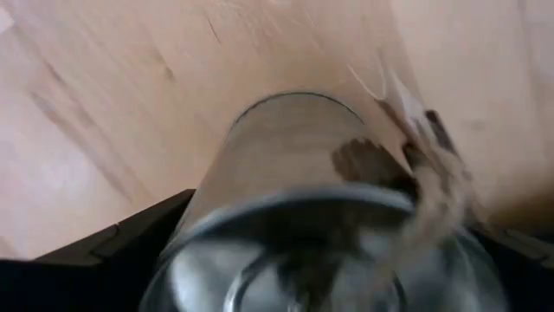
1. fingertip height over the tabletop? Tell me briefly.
The tips are 3.2 cm up.
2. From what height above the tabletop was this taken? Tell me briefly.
It's 12.6 cm up.
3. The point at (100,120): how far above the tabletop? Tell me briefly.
Its height is 0.0 cm.
